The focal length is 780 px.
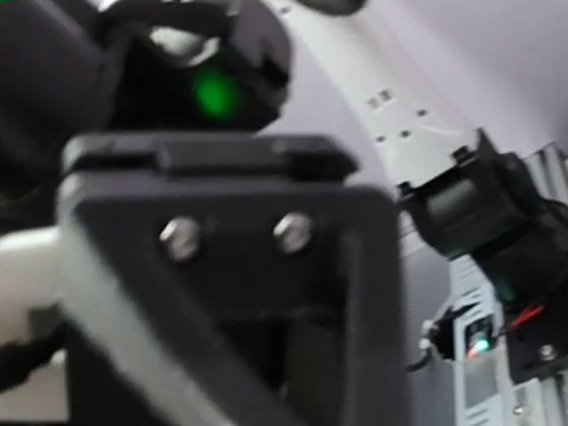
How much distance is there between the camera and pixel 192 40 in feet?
0.890

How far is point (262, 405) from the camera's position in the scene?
0.347 feet

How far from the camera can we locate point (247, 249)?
139 millimetres

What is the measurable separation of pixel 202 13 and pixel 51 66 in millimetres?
67

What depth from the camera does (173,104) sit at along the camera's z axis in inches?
10.57

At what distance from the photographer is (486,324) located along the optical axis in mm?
629

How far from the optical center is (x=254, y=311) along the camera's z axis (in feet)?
0.467

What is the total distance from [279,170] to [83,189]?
0.131ft

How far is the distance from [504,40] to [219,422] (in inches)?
27.46

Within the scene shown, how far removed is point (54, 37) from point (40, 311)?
86 millimetres

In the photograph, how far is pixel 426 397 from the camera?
607 millimetres

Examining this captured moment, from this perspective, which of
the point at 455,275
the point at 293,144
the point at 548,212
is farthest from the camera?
the point at 455,275

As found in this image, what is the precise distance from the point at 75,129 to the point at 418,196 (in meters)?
0.365

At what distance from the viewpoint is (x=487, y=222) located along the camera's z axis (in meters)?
0.541

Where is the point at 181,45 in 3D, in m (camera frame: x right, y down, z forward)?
(-0.036, -0.059, 0.272)

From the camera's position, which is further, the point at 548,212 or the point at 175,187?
the point at 548,212

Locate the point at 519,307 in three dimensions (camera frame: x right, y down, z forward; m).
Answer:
(0.185, 0.073, 0.595)

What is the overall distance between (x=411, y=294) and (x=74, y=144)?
616 millimetres

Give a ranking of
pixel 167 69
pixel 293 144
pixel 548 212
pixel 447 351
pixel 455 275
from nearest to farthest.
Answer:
pixel 293 144, pixel 167 69, pixel 548 212, pixel 447 351, pixel 455 275

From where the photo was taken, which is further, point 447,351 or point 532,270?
point 447,351

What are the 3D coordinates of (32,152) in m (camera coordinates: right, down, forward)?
(-0.072, -0.018, 0.217)

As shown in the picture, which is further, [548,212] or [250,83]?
[548,212]

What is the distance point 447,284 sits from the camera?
2.345 ft
